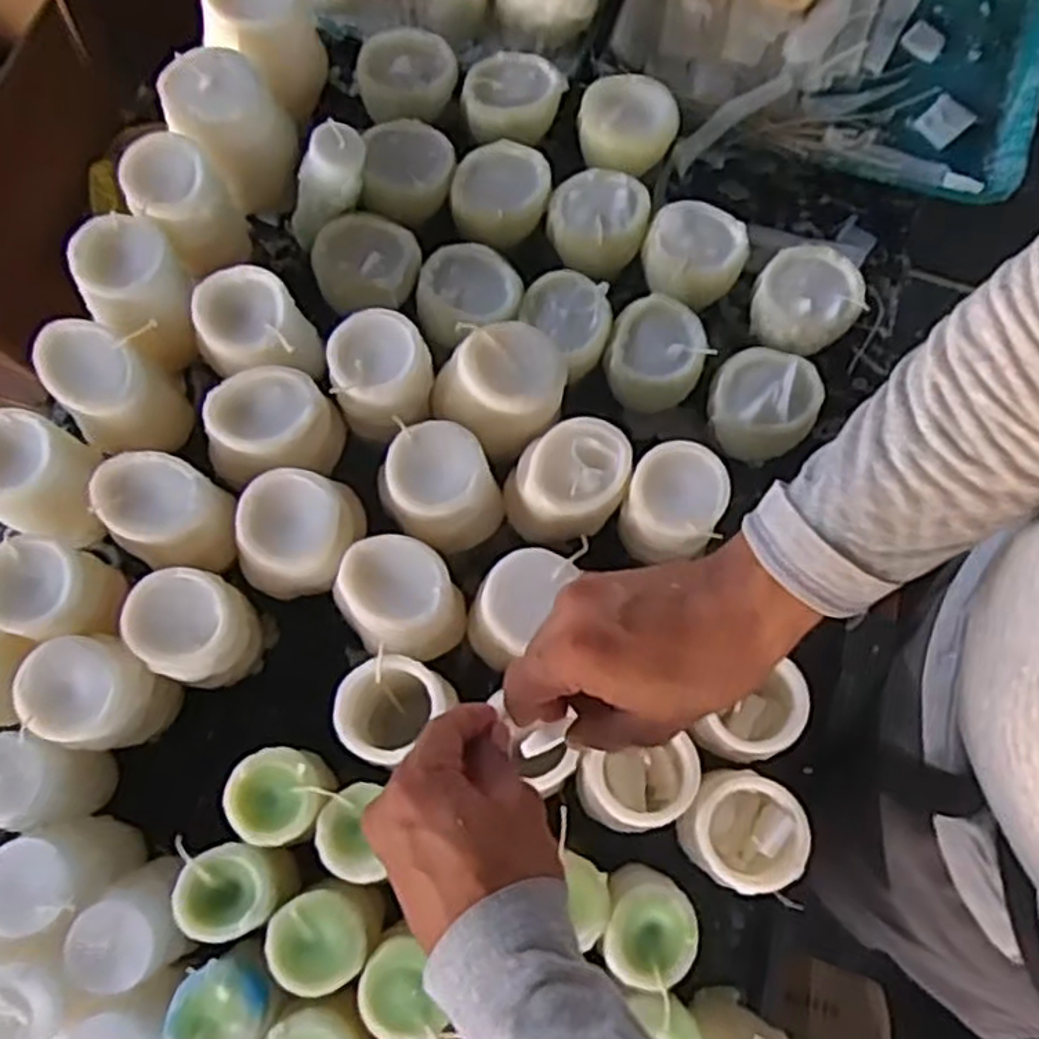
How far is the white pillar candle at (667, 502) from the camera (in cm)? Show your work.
Edge pixels: (672, 440), (672, 560)
Physical span: about 7.7 cm
Apparent span = 560 - 440 = 120 px
Focal length: about 870 px
Depth = focal length * physical span / apparent span = 870 * 7.7 / 120 = 55.8 cm
